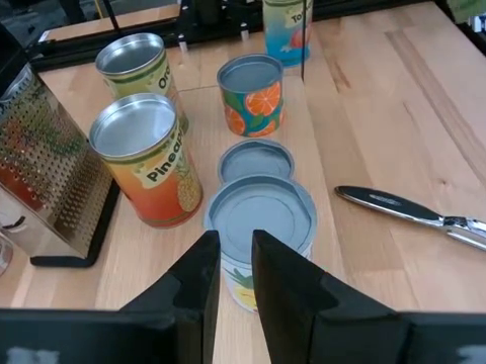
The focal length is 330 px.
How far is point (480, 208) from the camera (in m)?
0.297
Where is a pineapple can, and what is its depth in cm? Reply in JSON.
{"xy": [142, 155], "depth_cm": 22.5}
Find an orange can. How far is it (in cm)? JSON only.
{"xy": [250, 93], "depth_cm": 30.2}
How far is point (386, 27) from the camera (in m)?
0.496
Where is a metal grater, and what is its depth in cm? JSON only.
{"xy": [44, 156], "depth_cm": 29.3}
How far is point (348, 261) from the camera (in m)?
0.292
